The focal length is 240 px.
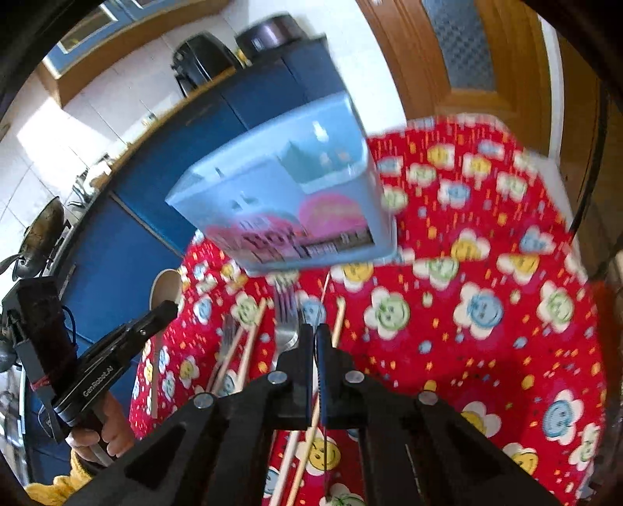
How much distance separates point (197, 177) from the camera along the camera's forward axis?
231 mm

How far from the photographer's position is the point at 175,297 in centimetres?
18.6

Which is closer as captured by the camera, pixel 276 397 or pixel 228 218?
pixel 276 397

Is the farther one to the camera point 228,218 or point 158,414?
point 158,414

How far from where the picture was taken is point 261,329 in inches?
9.14

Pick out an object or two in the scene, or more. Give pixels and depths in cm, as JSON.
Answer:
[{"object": "box", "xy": [288, 186], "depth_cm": 15.7}, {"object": "thin chopstick", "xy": [326, 285], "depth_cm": 21.8}]

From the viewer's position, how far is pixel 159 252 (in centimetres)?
58.9

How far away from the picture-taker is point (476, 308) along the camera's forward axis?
0.144 m

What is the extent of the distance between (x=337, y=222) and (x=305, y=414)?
0.146m

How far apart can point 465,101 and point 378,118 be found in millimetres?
554

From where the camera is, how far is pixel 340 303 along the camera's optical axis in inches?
8.05

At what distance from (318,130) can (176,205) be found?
0.498 ft

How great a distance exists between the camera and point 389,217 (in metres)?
0.222

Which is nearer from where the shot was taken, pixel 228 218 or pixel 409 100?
pixel 228 218

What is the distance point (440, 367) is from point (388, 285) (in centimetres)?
7.9

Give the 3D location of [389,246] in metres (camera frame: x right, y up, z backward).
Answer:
(0.070, 0.022, -0.209)

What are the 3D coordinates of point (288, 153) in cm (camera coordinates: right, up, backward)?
(-2.0, 9.8, -18.3)

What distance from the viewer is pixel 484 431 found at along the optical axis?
0.097 metres
